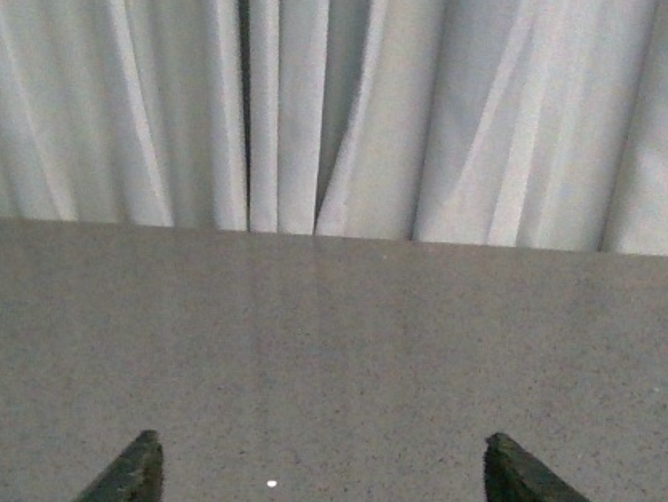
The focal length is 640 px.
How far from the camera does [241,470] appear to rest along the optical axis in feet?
1.248

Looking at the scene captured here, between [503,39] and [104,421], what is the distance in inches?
16.47

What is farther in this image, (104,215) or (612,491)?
(104,215)

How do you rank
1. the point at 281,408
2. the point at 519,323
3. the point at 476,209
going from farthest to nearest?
the point at 476,209 > the point at 519,323 > the point at 281,408

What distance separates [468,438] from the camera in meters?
0.415

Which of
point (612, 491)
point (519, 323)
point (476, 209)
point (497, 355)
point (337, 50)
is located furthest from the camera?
point (476, 209)

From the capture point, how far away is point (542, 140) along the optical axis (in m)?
0.596

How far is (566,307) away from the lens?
56.2cm

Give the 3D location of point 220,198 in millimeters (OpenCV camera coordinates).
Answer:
(-119, -55, 665)

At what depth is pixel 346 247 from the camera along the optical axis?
0.659 meters

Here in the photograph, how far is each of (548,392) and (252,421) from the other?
21.1 cm

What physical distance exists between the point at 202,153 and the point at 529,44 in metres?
0.319

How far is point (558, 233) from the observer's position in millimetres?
657

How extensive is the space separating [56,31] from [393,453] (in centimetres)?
51.8

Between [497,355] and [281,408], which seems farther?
[497,355]

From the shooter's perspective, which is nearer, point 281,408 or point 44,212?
point 281,408

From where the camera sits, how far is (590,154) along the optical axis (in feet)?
2.025

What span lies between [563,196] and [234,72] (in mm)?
330

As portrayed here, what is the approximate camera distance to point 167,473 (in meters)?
0.376

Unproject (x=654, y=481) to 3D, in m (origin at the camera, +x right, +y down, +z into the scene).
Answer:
(0.190, 0.138, 0.385)

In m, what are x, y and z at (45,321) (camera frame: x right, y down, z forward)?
(-0.248, 0.060, 0.524)

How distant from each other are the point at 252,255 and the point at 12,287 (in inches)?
9.14

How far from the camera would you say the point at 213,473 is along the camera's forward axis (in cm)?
37.8
